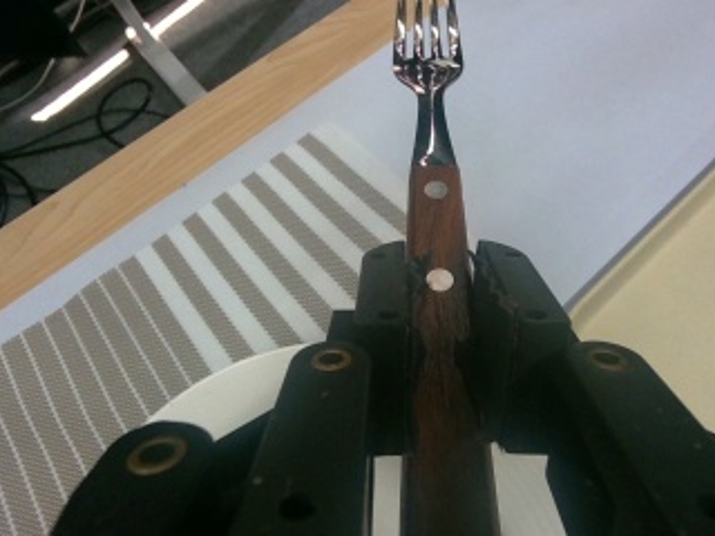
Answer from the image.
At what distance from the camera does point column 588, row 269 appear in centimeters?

Around 23.9 centimeters

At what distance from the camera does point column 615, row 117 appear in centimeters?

Around 28.2 centimeters

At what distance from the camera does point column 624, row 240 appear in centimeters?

Around 24.2 centimeters

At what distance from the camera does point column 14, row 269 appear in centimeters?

Around 35.4 centimeters

